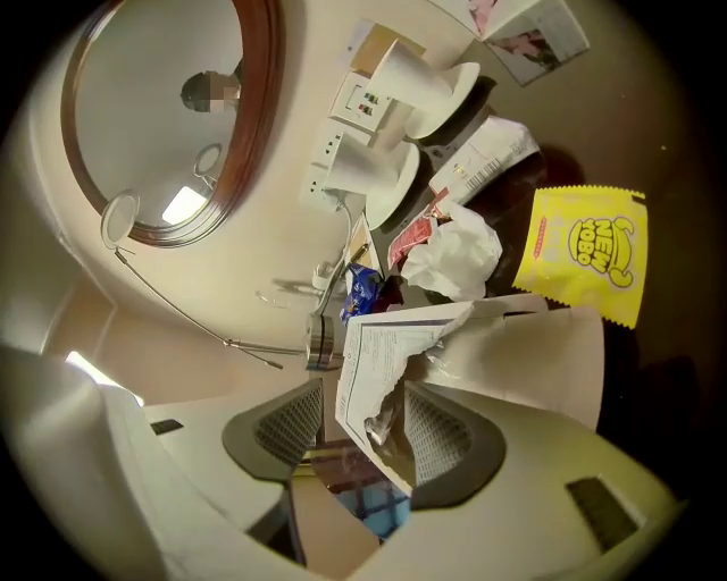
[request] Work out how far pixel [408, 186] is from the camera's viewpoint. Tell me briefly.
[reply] About 21 centimeters.
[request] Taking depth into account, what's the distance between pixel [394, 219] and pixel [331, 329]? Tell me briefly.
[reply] Best guess: 29 centimeters.
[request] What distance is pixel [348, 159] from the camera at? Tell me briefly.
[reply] Maybe 18 centimeters.
